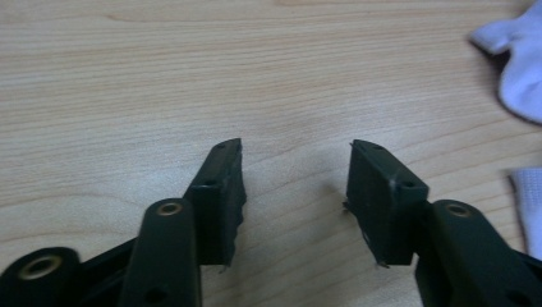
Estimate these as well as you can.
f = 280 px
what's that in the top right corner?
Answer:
It's a piece of pale lavender fabric, partly cut off by the frame.
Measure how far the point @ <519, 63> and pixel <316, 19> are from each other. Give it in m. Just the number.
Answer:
0.103
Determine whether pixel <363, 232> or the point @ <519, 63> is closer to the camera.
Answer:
pixel <363, 232>
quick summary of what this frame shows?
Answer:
Two black gripper jaws held open over a light wood-grain surface, with some pale lavender fabric at the right edge.
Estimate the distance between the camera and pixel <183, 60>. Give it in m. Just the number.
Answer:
0.136
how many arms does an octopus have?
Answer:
An octopus has eight arms.
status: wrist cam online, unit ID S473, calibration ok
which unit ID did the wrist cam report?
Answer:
S473
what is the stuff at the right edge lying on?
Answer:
a light wood-grain surface
